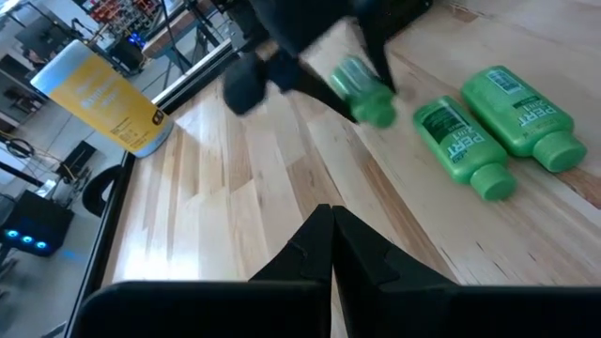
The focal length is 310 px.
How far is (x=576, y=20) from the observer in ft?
0.827

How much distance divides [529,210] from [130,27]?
6.082 metres

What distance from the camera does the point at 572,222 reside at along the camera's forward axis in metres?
0.175

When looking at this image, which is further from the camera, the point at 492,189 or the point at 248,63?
the point at 248,63

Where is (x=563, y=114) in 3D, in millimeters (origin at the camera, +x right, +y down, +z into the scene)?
(166, -37, 191)

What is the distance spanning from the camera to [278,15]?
17.3cm

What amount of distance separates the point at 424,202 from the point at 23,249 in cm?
383.2

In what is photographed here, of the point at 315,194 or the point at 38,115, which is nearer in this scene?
the point at 315,194

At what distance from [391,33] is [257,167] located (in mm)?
238

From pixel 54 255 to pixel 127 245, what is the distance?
3372 millimetres

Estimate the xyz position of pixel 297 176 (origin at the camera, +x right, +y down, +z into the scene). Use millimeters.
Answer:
(-6, 5, 331)

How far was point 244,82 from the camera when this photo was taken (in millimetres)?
239

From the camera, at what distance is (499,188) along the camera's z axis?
192 mm

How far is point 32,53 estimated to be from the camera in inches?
172.66

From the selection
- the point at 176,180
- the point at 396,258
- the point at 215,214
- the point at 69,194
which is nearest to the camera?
the point at 396,258

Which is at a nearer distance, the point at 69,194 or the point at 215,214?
the point at 215,214

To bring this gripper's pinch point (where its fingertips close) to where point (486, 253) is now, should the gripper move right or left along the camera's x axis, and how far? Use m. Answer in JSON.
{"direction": "right", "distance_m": 0.105}

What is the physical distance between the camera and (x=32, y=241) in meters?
2.812

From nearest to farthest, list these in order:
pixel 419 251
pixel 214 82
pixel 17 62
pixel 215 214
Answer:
pixel 419 251, pixel 215 214, pixel 214 82, pixel 17 62

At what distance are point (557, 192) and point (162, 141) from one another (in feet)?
2.012

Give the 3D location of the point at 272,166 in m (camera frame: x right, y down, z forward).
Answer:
(-0.036, -0.006, 0.365)

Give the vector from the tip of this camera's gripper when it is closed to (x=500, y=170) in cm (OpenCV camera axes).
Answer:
(11.6, -2.0, 8.3)

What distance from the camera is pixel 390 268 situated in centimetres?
6.3

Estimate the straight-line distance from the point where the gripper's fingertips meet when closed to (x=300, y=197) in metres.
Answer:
0.200

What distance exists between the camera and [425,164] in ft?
0.824

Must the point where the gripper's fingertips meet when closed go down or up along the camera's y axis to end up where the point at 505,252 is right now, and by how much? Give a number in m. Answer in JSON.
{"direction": "down", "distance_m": 0.030}

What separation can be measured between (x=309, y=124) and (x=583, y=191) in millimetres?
261
